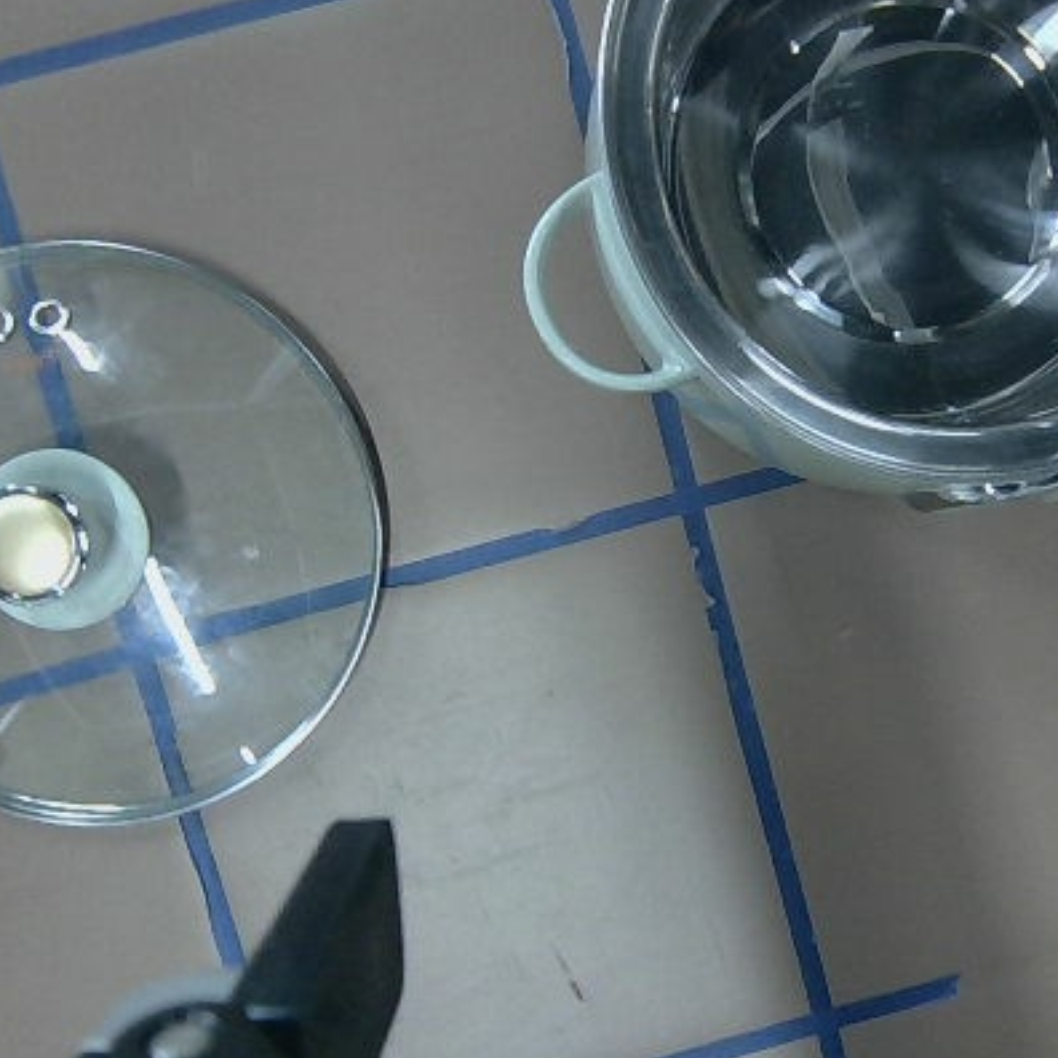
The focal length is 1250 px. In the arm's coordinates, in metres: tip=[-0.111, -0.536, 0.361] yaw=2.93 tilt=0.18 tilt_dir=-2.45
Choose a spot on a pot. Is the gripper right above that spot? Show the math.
Pot: at (955, 191)
Going straight down, the gripper lands at: (630, 582)
Offset right in the image: about 0.128 m
Offset up in the image: about 0.156 m
Image right, in the arm's axes = (cos(yaw), sin(yaw)) = (cos(2.93), sin(2.93)) = (-0.978, 0.210)
Image up, in the arm's axes = (-sin(yaw), cos(yaw)) = (-0.210, -0.978)
Move = offset right * image right + offset up * image up = 0.128 * (-0.978, 0.210) + 0.156 * (-0.210, -0.978) = (-0.158, -0.126) m
Goal = tip + move = (-0.111, -0.536) + (-0.158, -0.126) = (-0.269, -0.662) m
Length of the move = sqrt((-0.158)^2 + (-0.126)^2) = 0.202 m
Lined up (within 0.02 m)? 0.202 >= 0.02, so no
